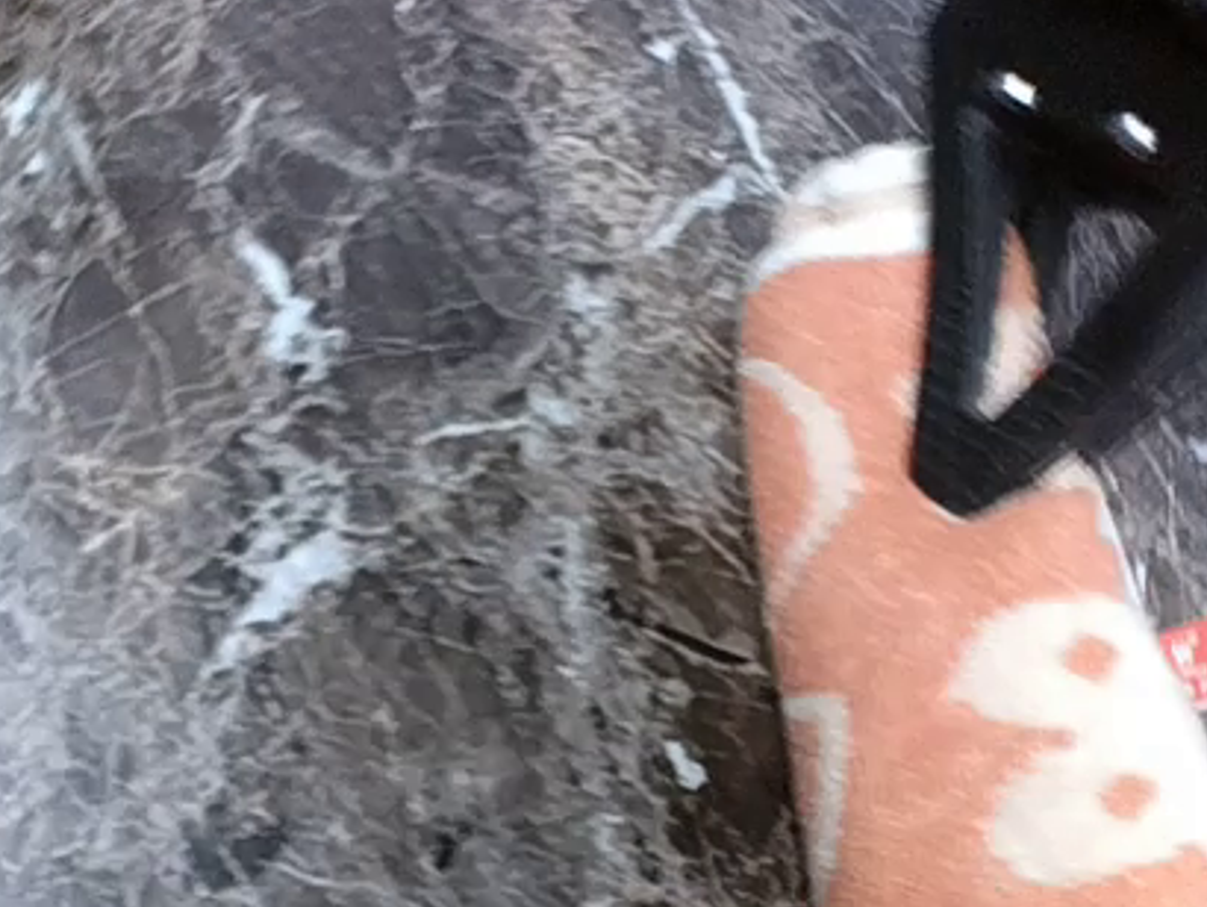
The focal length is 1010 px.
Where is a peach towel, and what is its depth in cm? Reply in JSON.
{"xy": [1008, 790], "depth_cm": 11.6}
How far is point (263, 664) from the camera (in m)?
0.135
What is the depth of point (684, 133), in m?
0.211
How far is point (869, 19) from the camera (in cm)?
26.3
